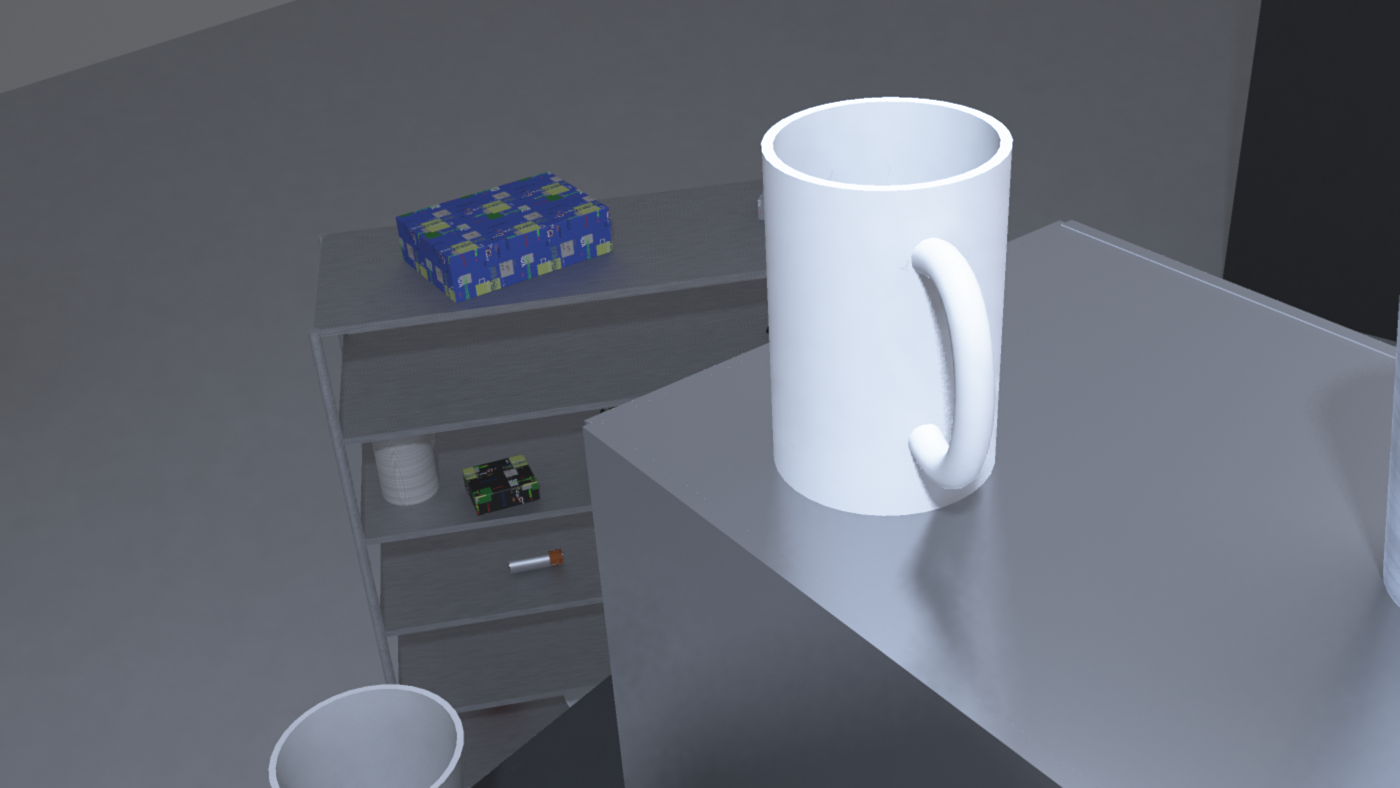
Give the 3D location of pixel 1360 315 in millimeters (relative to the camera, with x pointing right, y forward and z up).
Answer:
(1309, 2918, 156)

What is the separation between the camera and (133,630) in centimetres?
235.7

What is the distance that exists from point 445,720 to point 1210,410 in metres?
0.378

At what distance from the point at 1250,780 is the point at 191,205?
3.854 metres

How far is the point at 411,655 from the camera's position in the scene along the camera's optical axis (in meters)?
2.031

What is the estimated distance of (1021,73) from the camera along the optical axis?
4344mm

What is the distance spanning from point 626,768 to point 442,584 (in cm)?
142.4

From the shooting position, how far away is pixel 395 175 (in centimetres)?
394.6

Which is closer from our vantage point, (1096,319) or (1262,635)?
(1262,635)

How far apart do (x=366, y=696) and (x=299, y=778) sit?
0.151ft

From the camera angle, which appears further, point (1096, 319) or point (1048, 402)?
point (1096, 319)

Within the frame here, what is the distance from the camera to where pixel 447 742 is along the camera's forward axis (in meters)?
0.678

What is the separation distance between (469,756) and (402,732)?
1.422m

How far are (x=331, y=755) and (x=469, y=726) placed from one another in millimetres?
1467

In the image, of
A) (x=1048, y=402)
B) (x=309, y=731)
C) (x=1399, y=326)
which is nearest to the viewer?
(x=1399, y=326)

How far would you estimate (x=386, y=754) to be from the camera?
2.292 ft

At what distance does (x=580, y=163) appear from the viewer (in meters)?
3.943

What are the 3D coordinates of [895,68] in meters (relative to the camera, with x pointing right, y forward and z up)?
(0.590, 4.447, 0.983)

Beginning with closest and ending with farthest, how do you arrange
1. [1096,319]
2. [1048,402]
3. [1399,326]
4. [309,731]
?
[1399,326], [1048,402], [1096,319], [309,731]

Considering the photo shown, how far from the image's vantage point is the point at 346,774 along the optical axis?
69.4cm

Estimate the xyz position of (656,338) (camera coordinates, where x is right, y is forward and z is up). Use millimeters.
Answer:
(-55, 1868, 70)

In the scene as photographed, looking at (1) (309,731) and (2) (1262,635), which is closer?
(2) (1262,635)

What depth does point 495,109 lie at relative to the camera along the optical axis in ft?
14.247
